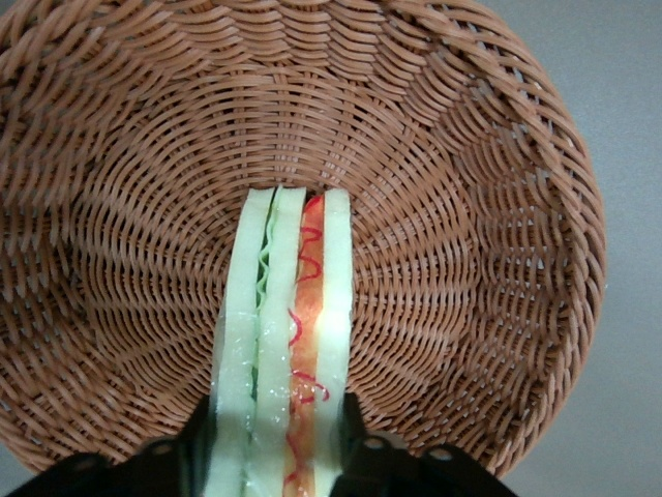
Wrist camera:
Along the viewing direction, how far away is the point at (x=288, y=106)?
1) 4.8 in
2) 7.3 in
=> 2
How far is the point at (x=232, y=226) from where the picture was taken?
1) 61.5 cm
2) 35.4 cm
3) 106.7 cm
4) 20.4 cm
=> 4
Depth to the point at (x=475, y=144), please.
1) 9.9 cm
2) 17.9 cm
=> 2
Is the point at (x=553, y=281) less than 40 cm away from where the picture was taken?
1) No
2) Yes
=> 2
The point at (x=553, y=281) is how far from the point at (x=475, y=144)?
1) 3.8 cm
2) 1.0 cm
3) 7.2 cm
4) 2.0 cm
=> 3
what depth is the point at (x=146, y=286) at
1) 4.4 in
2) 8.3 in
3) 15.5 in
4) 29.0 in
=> 2
